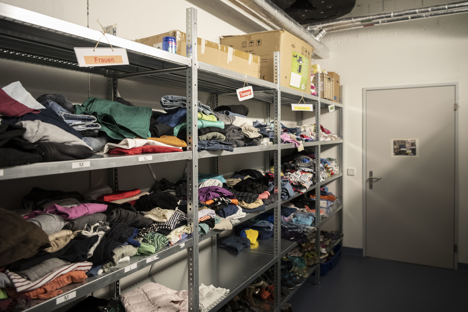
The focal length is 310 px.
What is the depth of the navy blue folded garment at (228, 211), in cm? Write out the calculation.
Opposite edges: (218, 215), (237, 206)
Real span ≈ 13.6 cm
Apparent span = √((237 - 218)² + (215 - 206)²) = 21 px
Distance = focal length × real span / apparent span = 310 × 13.6 / 21 = 200.8 cm
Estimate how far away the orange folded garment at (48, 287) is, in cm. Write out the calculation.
Opposite edges: (9, 297), (87, 277)
Real span ≈ 26.3 cm
Apparent span = √((87 - 9)² + (297 - 277)²) = 81 px
Distance = focal length × real span / apparent span = 310 × 26.3 / 81 = 100.7 cm
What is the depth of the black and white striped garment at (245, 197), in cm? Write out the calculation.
Opposite edges: (229, 190), (258, 196)
Real span ≈ 21.8 cm
Apparent span = √((258 - 229)² + (196 - 190)²) = 30 px
Distance = focal length × real span / apparent span = 310 × 21.8 / 30 = 225.3 cm
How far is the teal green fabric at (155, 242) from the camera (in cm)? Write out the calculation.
Opposite edges: (146, 234), (165, 245)
Real span ≈ 10.0 cm
Apparent span = √((165 - 146)² + (245 - 234)²) = 22 px
Distance = focal length × real span / apparent span = 310 × 10.0 / 22 = 140.9 cm
